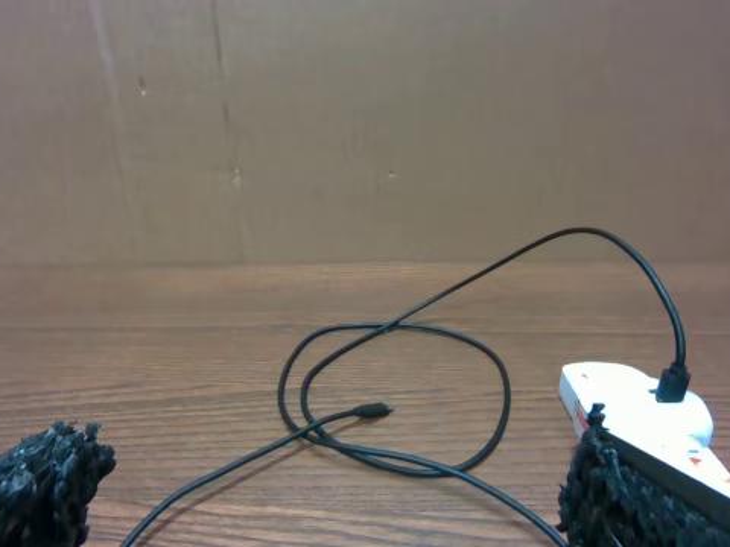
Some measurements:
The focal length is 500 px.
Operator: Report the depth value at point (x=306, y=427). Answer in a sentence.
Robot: That's 14.0 in.
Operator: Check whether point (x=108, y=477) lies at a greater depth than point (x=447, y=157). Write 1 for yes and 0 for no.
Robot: 0
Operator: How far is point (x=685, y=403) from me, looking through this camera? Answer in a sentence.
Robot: I'd estimate 11.8 in.
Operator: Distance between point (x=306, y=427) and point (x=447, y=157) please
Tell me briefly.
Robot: Best guess: 14.5 in.
